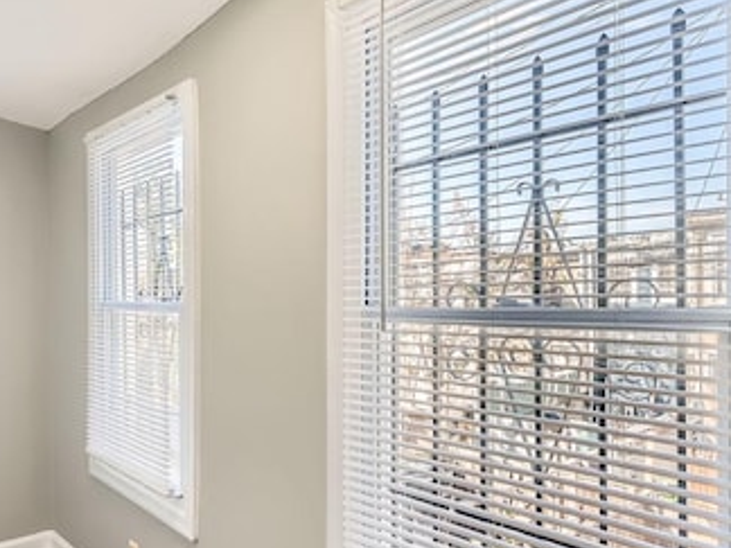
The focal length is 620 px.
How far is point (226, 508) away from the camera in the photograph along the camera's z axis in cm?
193

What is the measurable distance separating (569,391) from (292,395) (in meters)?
0.82

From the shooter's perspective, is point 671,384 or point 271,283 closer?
point 671,384

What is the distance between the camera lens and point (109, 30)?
2.18 m

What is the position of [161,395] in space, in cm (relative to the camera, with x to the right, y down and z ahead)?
(-79, 47, 233)

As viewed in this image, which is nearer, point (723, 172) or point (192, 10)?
point (723, 172)

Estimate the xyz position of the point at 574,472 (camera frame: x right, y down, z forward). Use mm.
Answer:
(356, 344, 1095)

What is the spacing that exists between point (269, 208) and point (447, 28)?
2.38 feet

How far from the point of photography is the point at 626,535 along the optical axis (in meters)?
1.03

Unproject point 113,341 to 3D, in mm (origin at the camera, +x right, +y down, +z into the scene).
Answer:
(-1124, 302, 2670)

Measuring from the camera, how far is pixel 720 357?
966mm

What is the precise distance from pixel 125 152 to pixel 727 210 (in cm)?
230

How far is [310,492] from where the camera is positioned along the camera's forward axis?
1638 mm

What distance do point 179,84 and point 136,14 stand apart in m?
0.26

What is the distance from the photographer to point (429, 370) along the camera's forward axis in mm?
1359

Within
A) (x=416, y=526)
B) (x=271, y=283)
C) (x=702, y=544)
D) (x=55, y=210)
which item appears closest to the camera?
(x=702, y=544)

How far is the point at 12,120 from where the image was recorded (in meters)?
3.18

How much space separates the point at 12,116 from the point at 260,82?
2.02m

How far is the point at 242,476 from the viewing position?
1.87m

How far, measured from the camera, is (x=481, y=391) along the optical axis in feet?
4.16

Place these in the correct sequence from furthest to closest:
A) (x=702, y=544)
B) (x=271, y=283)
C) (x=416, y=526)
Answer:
(x=271, y=283)
(x=416, y=526)
(x=702, y=544)

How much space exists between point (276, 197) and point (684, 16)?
1.09 meters
